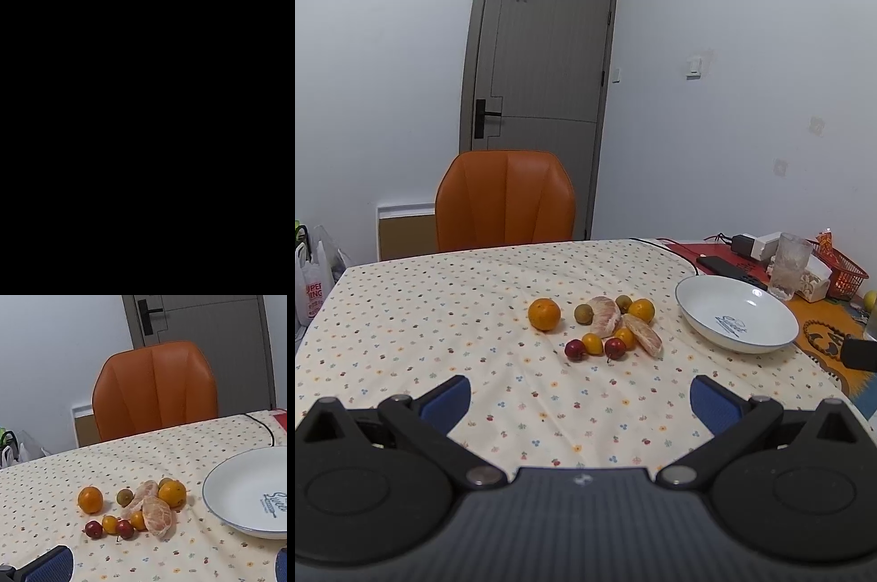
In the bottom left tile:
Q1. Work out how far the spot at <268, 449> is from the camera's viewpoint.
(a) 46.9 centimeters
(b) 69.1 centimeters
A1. a

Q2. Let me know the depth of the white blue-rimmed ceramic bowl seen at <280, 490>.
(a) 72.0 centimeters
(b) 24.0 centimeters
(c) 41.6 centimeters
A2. c

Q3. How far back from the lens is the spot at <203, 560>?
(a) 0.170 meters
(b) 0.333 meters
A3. b

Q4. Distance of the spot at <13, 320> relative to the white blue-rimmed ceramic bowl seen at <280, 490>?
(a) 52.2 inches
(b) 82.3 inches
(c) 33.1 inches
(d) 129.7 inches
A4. b

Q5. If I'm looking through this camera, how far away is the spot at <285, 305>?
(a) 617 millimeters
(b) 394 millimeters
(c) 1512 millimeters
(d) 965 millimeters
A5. c

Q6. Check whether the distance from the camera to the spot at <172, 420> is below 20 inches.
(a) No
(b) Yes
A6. a

